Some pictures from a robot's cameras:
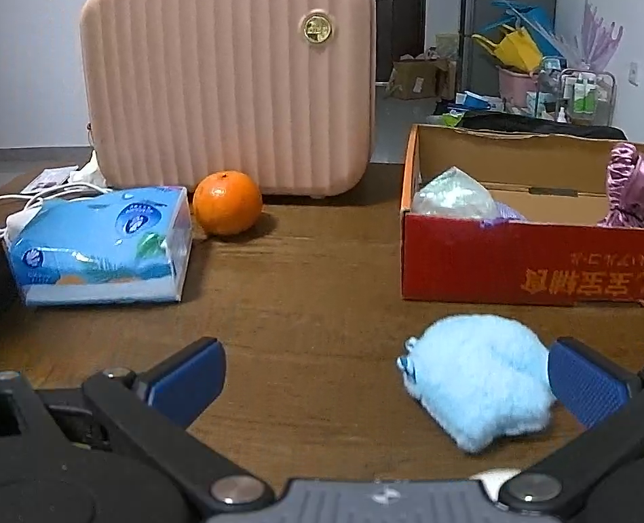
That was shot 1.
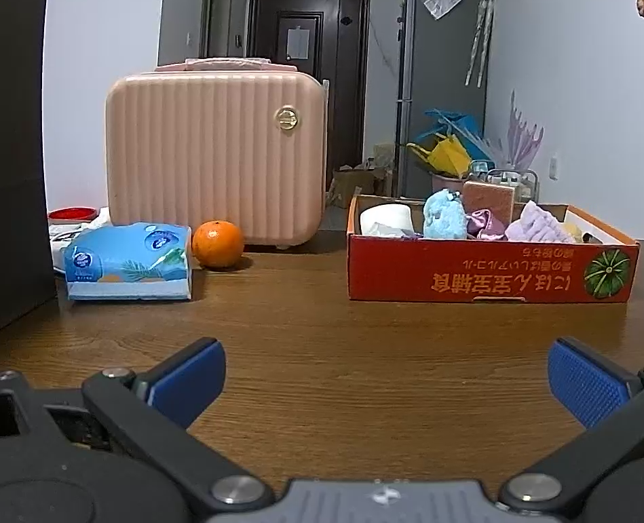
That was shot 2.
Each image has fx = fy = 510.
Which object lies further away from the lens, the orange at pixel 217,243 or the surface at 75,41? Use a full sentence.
Of the orange at pixel 217,243 and the surface at 75,41, the more distant from the viewpoint is the surface at 75,41.
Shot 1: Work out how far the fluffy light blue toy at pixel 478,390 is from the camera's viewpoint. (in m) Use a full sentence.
The distance from the camera to the fluffy light blue toy at pixel 478,390 is 0.243m.
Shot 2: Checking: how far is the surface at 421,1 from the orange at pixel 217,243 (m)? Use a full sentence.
Measured in 3D, the distance from the surface at 421,1 to the orange at pixel 217,243 is 2.880m.
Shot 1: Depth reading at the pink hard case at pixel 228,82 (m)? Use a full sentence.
In camera coordinates, the pink hard case at pixel 228,82 has a depth of 0.455m.
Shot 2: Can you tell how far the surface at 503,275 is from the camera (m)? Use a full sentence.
The range from the camera to the surface at 503,275 is 0.507m.
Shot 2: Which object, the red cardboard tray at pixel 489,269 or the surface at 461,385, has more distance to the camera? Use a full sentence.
Of the red cardboard tray at pixel 489,269 and the surface at 461,385, the more remote from the camera is the red cardboard tray at pixel 489,269.
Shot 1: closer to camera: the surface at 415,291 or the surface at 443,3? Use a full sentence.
Comparing the surface at 415,291 and the surface at 443,3, the smaller distance from the camera belongs to the surface at 415,291.
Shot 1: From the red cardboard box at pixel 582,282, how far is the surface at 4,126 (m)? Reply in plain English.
Straight-line distance, the red cardboard box at pixel 582,282 to the surface at 4,126: 3.669m.
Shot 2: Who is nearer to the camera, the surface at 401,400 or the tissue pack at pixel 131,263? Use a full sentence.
Measured from the camera, the closer of the surface at 401,400 and the tissue pack at pixel 131,263 is the surface at 401,400.
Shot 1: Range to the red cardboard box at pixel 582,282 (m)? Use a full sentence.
The camera is separated from the red cardboard box at pixel 582,282 by 0.331m.
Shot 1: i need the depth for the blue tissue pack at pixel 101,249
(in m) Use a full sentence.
Along the camera's viewing axis, the blue tissue pack at pixel 101,249 is 0.351m out.
